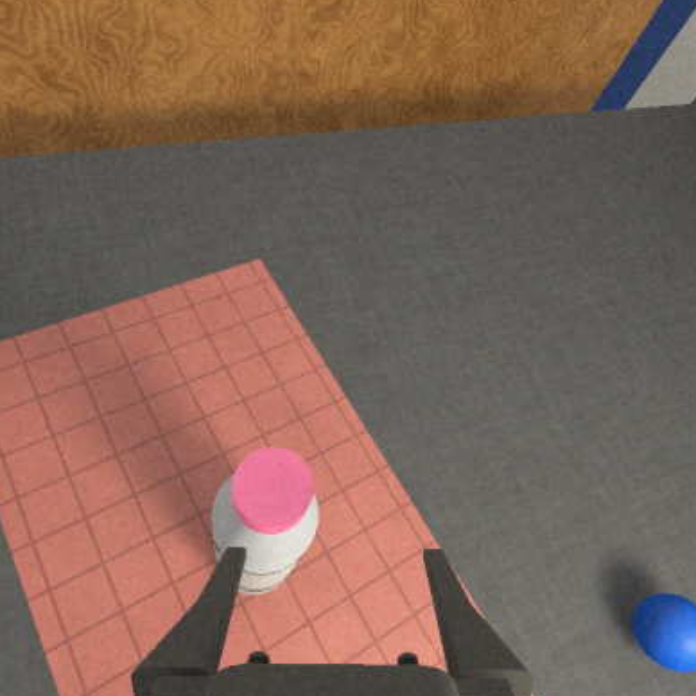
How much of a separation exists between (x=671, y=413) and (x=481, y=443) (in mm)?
173

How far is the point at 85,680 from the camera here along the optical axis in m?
0.259

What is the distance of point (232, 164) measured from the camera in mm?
471

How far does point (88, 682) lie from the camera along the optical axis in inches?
10.18

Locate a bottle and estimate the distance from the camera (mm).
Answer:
(268, 510), 187 mm

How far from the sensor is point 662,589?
346 millimetres

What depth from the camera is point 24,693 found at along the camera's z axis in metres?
0.252

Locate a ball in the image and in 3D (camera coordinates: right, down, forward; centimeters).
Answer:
[675,632], at (18.7, 16.3, 29.4)

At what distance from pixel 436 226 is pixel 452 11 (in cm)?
32.9

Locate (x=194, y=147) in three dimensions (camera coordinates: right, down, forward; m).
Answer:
(-0.134, -0.174, 0.472)

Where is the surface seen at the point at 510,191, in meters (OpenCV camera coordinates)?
(0.160, -0.153, 0.529)

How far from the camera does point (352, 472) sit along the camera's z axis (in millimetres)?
345

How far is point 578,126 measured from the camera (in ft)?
2.006

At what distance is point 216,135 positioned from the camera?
664mm
